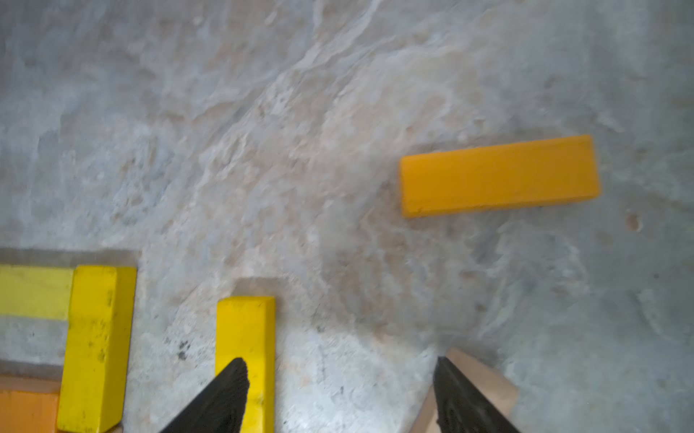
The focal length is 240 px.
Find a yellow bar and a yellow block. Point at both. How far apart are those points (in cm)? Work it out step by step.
Yellow bar: pixel (92, 388), depth ≈ 14.5 cm
Yellow block: pixel (533, 173), depth ≈ 12.1 cm
Offset in the image plane ≈ 27.0 cm
Depth offset = 14.5 - 12.1 = 2.4 cm
Straight-line distance = sqrt(offset in the image plane^2 + depth offset^2) = sqrt(27.0^2 + 2.4^2) = 27.1 cm
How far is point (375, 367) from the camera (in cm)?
13.8
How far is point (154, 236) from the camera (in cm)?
16.5
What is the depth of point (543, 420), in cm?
12.7
